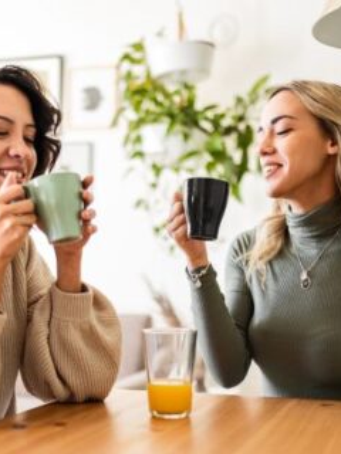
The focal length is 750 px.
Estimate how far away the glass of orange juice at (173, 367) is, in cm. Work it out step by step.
Endpoints: (169, 328), (169, 418)
Real span ≈ 12.0 cm
Span in the image = 418 − 328 = 90 px
Distance = focal length × real span ÷ span in the image = 750 × 12.0 ÷ 90 = 100.0 cm
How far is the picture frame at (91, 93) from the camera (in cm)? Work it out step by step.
Endpoints: (93, 66), (92, 128)
Real span ≈ 30.6 cm
Span in the image = √((93 − 92)² + (128 − 66)²) = 62 px
Distance = focal length × real span ÷ span in the image = 750 × 30.6 ÷ 62 = 370.2 cm
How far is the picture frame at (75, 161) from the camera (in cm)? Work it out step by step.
Endpoints: (55, 165), (94, 165)
Real span ≈ 18.7 cm
Span in the image = 94 − 55 = 39 px
Distance = focal length × real span ÷ span in the image = 750 × 18.7 ÷ 39 = 359.6 cm
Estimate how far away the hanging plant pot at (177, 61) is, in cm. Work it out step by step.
Endpoints: (147, 59), (213, 59)
Real span ≈ 28.4 cm
Span in the image = 213 − 147 = 66 px
Distance = focal length × real span ÷ span in the image = 750 × 28.4 ÷ 66 = 322.7 cm
